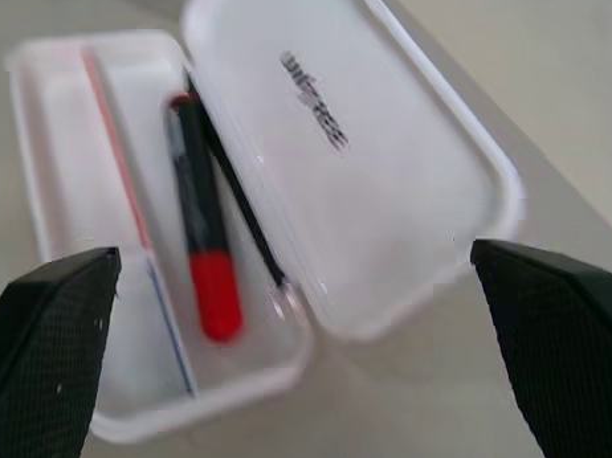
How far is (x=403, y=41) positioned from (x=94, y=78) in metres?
0.17

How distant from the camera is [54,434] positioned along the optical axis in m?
0.07

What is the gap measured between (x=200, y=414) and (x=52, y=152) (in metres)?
0.14

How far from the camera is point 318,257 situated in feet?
0.65

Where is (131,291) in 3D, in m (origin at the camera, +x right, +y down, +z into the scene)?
(-0.073, 0.026, 0.213)

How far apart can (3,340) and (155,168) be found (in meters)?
0.19

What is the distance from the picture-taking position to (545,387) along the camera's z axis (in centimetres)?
8.1

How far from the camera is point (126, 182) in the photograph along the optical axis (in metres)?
0.24

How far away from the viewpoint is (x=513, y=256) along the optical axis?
0.307 ft

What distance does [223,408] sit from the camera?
0.598 ft

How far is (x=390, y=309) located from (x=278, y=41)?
0.12 metres

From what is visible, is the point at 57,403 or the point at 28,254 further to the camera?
the point at 28,254

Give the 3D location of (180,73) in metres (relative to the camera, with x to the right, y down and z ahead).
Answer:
(-0.067, -0.084, 0.273)

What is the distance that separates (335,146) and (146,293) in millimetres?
99

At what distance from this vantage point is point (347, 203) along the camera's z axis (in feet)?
0.62

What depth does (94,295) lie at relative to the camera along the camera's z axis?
0.09 m

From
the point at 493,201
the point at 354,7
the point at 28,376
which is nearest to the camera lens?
the point at 28,376

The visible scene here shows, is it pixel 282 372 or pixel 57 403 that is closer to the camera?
pixel 57 403

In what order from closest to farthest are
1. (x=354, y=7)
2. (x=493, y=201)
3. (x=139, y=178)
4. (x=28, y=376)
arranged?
(x=28, y=376)
(x=493, y=201)
(x=354, y=7)
(x=139, y=178)

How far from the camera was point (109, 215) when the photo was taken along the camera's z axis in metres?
0.23

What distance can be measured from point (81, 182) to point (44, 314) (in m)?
0.18

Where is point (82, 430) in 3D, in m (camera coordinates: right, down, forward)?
(-0.034, 0.031, 0.078)

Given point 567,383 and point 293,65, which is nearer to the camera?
point 567,383
